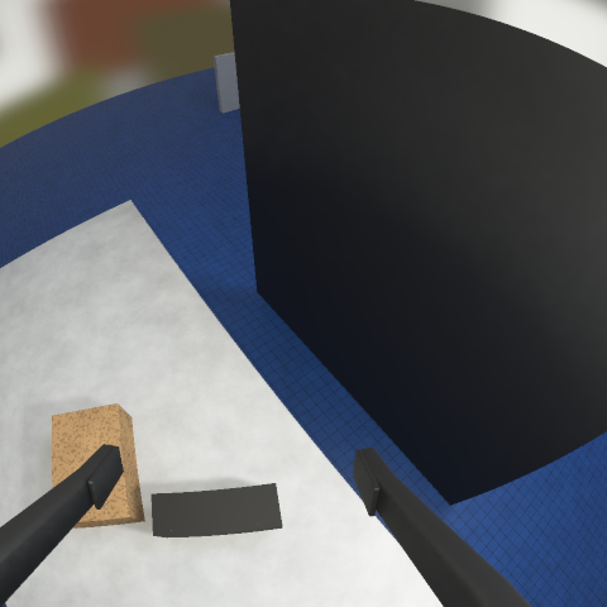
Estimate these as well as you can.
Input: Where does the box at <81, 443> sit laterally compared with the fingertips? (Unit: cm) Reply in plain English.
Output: Lining my fingers up with the box at <81, 443> takes a sideways move of 22.6 centimeters to the left.
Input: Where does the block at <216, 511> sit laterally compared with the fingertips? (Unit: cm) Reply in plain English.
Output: Lining my fingers up with the block at <216, 511> takes a sideways move of 4.0 centimeters to the left.
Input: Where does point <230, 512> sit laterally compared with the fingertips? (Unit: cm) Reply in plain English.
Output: Lining my fingers up with point <230, 512> takes a sideways move of 2.4 centimeters to the left.
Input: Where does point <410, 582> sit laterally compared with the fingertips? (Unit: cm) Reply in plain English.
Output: Lining my fingers up with point <410, 582> takes a sideways move of 19.4 centimeters to the right.
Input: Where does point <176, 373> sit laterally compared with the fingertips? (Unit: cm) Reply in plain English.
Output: Lining my fingers up with point <176, 373> takes a sideways move of 12.0 centimeters to the left.
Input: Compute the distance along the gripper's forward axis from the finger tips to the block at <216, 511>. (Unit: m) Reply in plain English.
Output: The fingertips would draw even with the block at <216, 511> after a forward move of 0.205 meters.
